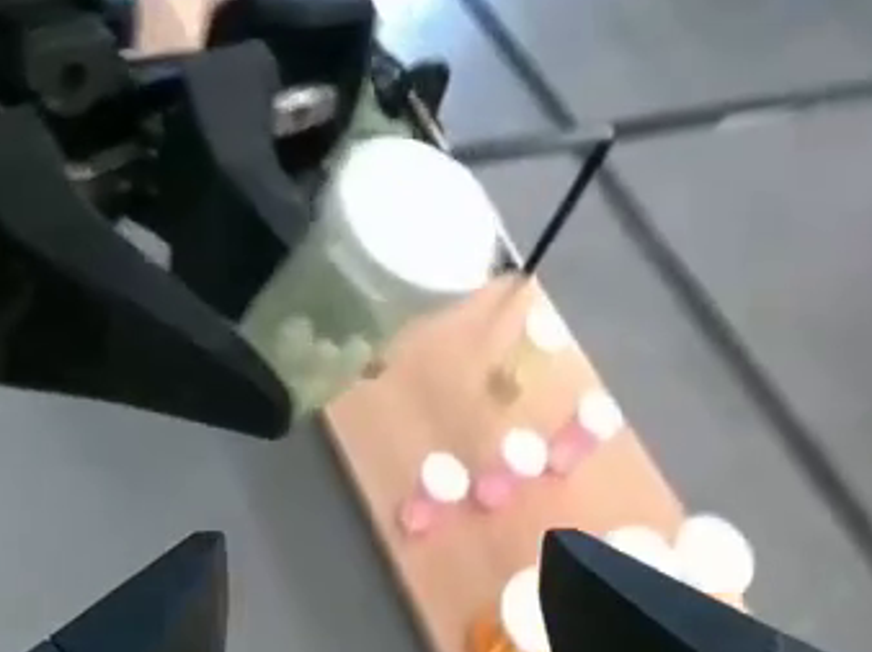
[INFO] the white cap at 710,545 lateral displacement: 20.5 centimetres right
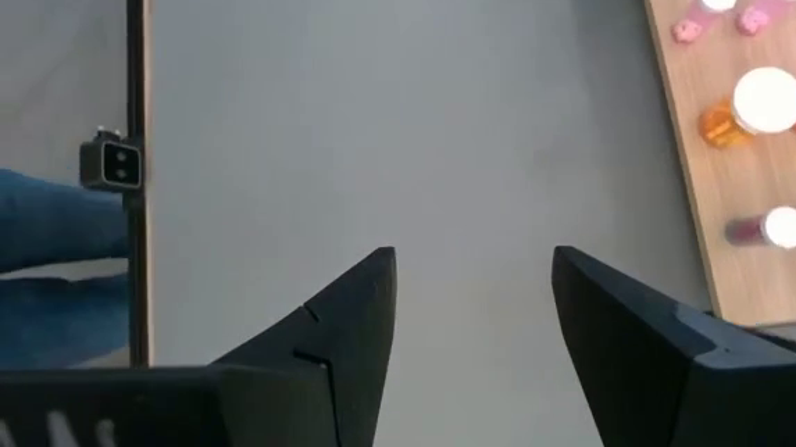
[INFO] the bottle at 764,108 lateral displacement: 21.0 centimetres right
